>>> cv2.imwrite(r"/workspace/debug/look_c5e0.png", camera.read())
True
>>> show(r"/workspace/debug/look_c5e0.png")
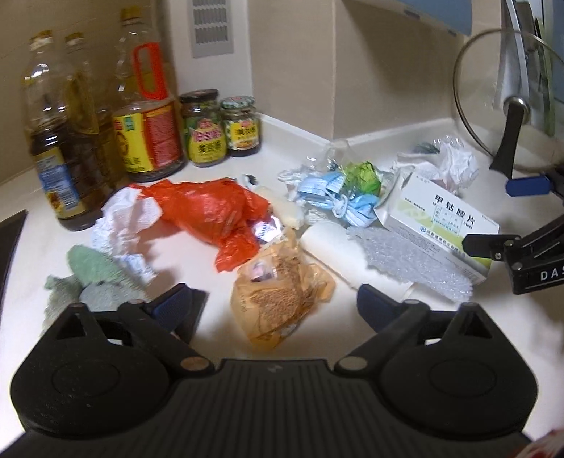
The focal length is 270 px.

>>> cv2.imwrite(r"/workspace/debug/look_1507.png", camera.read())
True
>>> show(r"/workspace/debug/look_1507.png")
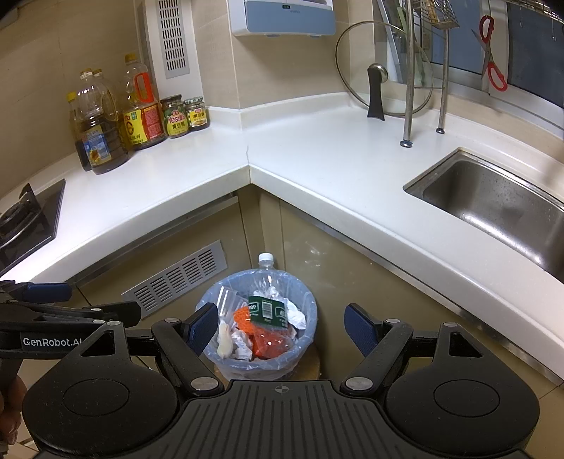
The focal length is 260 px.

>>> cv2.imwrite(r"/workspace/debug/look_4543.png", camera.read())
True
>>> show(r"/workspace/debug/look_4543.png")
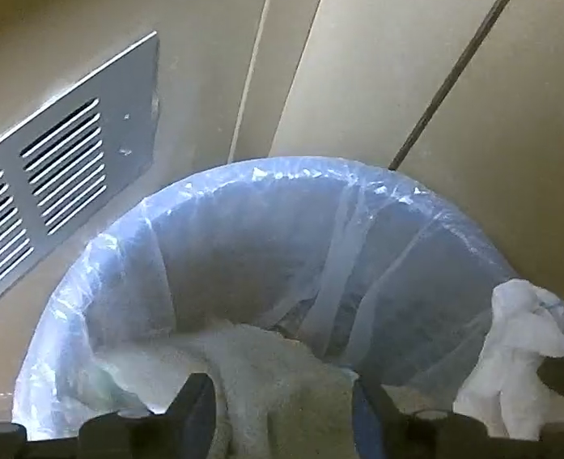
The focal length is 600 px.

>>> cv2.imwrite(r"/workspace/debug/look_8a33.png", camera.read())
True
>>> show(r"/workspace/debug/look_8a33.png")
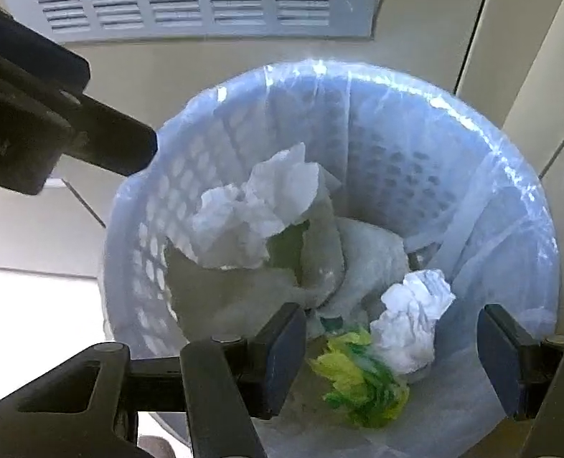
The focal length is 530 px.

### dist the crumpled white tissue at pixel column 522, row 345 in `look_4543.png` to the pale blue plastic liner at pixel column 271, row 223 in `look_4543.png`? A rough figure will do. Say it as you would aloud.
six inches

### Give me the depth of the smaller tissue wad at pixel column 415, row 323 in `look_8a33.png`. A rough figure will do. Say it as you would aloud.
thirteen inches

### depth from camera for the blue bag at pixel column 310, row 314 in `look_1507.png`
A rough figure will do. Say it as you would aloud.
nineteen inches

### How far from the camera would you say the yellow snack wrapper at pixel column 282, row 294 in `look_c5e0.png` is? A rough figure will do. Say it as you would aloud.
seven inches

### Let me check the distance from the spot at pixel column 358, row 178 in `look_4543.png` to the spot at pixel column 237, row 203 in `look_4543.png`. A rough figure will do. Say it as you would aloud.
two inches

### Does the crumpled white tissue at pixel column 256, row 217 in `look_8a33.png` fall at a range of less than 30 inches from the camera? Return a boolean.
true

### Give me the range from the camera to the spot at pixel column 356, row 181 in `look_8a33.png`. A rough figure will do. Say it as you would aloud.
fifteen inches

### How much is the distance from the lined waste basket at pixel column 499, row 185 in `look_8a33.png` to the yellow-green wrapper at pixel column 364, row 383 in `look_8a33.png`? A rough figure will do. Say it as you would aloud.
six inches

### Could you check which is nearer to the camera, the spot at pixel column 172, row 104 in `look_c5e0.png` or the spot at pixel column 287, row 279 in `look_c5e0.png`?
the spot at pixel column 287, row 279 in `look_c5e0.png`

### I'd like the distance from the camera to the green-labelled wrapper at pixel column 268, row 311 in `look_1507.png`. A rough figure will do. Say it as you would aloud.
nineteen inches

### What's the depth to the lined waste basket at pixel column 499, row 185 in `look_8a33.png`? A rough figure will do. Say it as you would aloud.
eleven inches

